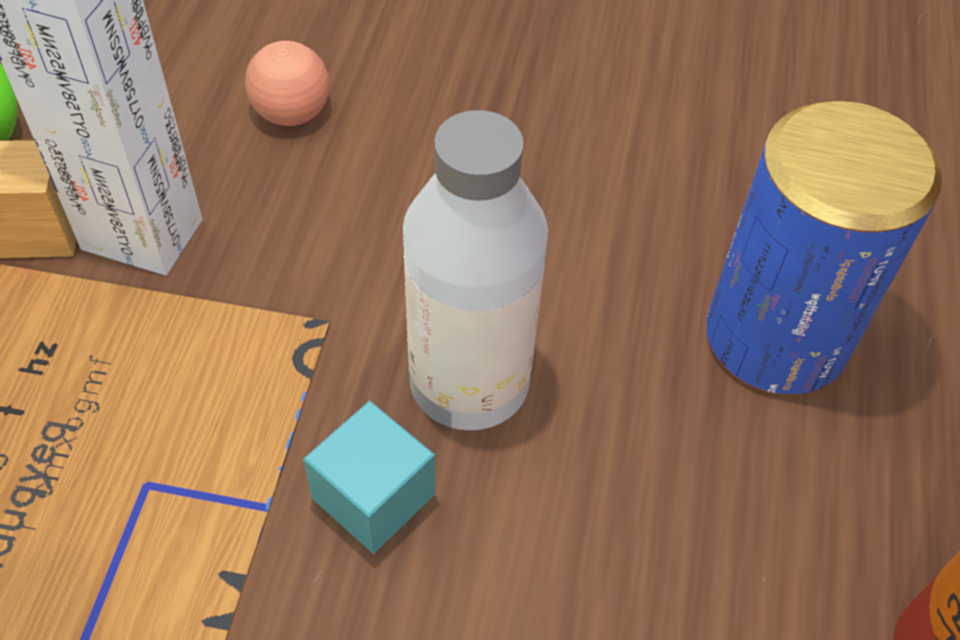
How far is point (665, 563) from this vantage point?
1.468 feet

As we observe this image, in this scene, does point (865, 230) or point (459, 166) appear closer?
point (459, 166)

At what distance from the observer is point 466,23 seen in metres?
0.634

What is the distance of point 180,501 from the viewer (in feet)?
1.490

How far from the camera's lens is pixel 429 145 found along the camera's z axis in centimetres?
57.7

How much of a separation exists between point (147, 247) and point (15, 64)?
105 millimetres

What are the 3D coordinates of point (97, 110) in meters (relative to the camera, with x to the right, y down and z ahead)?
(-0.152, -0.083, 0.438)

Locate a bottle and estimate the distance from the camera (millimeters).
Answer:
(473,275), 393 millimeters

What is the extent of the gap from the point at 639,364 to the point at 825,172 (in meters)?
0.133

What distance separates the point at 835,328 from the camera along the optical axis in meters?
0.449

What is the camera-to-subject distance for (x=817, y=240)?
408 millimetres

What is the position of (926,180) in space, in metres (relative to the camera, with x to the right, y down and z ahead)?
(0.165, -0.051, 0.407)

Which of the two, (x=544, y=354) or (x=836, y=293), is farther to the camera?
(x=544, y=354)

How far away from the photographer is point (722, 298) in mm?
480

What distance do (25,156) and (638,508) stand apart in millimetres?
315

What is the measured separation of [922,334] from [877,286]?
102mm

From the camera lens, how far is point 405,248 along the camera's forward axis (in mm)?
408

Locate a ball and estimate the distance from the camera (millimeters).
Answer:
(287, 83), 550 millimeters

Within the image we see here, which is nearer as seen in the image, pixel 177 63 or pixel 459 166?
pixel 459 166
